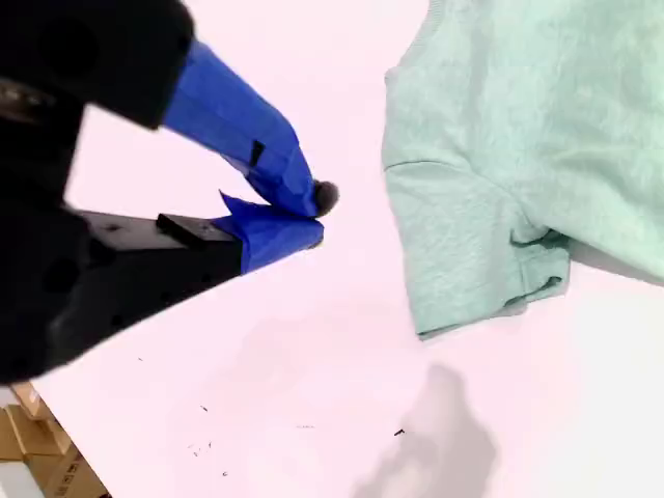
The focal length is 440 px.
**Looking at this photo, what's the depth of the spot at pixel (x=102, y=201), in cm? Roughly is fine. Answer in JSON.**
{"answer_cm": 43}

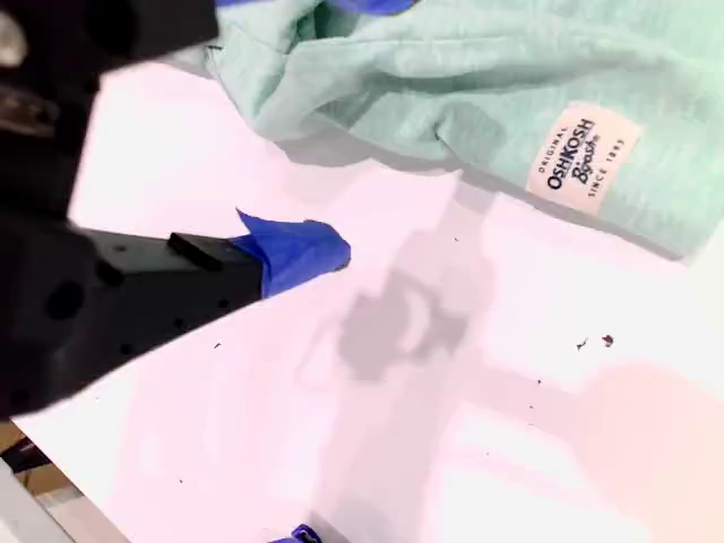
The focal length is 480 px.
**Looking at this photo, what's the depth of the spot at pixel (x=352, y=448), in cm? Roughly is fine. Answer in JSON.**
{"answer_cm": 20}

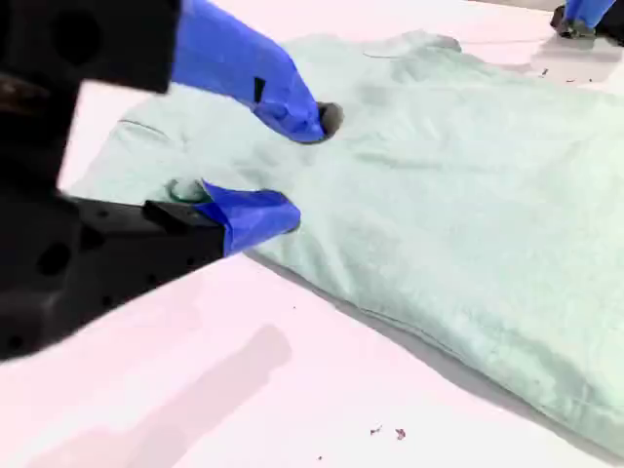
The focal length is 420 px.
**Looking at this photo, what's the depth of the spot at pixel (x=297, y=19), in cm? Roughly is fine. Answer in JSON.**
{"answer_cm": 45}

